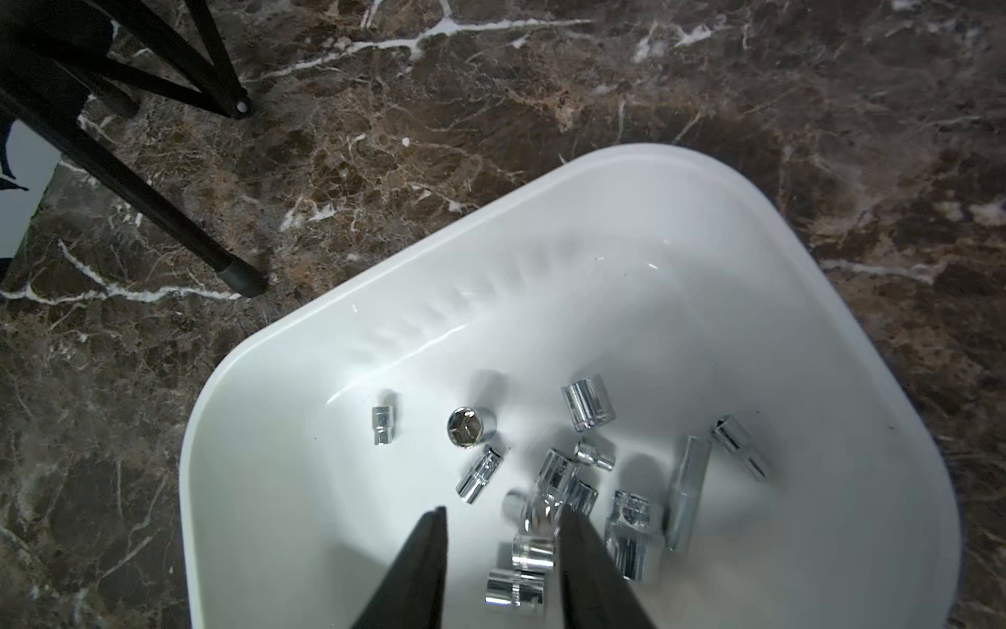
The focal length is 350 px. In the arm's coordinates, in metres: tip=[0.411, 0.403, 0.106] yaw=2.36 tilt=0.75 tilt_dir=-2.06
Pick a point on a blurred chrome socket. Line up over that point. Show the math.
Blurred chrome socket: pixel (536, 512)
Where the gripper would land: (544, 476)
Gap right in the picture: about -0.004 m
Gap up in the picture: about -0.015 m
Picture right, in the arm's axes = (cos(yaw), sin(yaw)) = (cos(2.36), sin(2.36)) = (-0.710, 0.704)
Picture up, in the arm's axes = (-sin(yaw), cos(yaw)) = (-0.704, -0.710)
Move = gap right * picture right + gap up * picture up = -0.004 * (-0.710, 0.704) + (-0.015) * (-0.704, -0.710) = (0.013, 0.008) m
Goal = tip + move = (0.411, 0.403) + (0.013, 0.008) = (0.424, 0.411) m
Distance to move = sqrt(0.013^2 + 0.008^2) = 0.015 m
Already lined up (within 0.02 m)? 0.015 < 0.02, so yes
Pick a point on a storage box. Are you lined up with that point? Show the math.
Storage box: pixel (544, 282)
Where the gripper would land: (544, 476)
Gap right in the picture: about 0.004 m
Gap up in the picture: about 0.090 m
Picture right, in the arm's axes = (cos(yaw), sin(yaw)) = (cos(2.36), sin(2.36)) = (-0.710, 0.704)
Picture up, in the arm's axes = (-sin(yaw), cos(yaw)) = (-0.704, -0.710)
Move = gap right * picture right + gap up * picture up = 0.004 * (-0.710, 0.704) + 0.090 * (-0.704, -0.710) = (-0.066, -0.061) m
Goal = tip + move = (0.411, 0.403) + (-0.066, -0.061) = (0.345, 0.342) m
Distance to move = sqrt((-0.066)^2 + (-0.061)^2) = 0.090 m
Lined up (within 0.02 m)? 0.090 >= 0.02, so no
